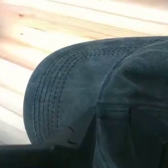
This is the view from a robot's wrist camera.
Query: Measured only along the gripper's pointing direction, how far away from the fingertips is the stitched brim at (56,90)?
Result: 35 millimetres.
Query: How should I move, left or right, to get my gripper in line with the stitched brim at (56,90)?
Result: Left.
